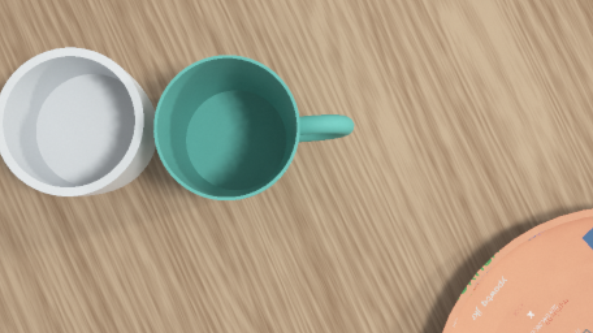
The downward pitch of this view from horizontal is 87°.
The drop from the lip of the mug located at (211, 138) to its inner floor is 74 millimetres.
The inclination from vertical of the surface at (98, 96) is 90°.
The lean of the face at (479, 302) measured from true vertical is 62°.
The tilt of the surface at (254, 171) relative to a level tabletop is 0°.
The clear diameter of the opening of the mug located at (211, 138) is 69 millimetres.
